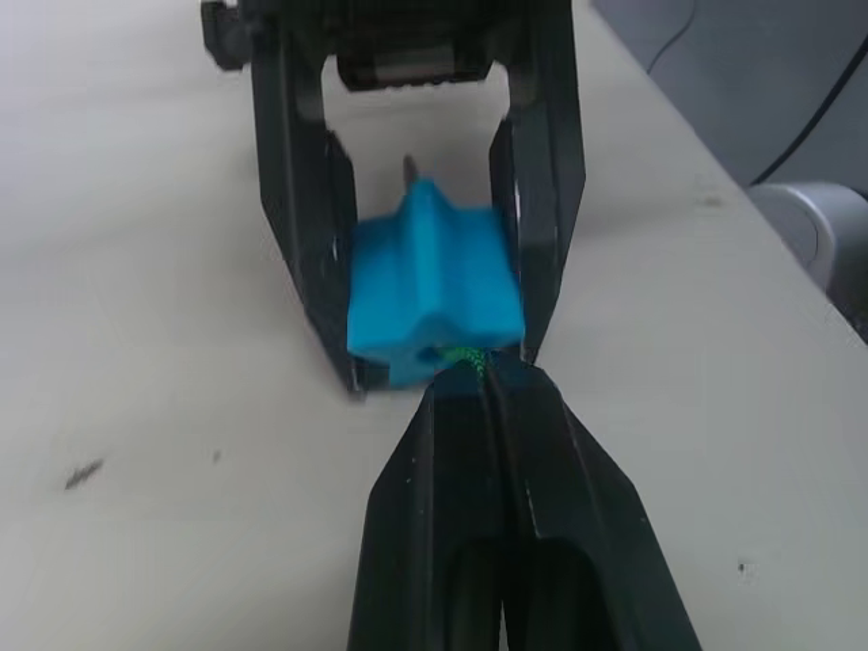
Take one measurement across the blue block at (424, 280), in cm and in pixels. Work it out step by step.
Real size ~ 3.1 cm
Edge pixels: (350, 300), (507, 258)
Apparent size = sqrt((507 - 350)**2 + (300 - 258)**2) = 163 px
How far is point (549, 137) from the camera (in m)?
0.099
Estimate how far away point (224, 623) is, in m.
0.085
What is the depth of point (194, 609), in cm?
8.7
